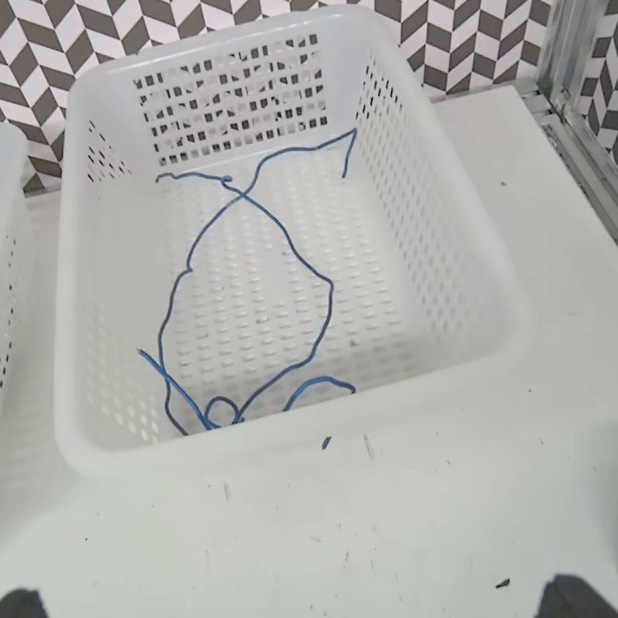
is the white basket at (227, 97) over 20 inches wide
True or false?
false

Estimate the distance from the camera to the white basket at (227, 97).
It's 20.0 inches away.

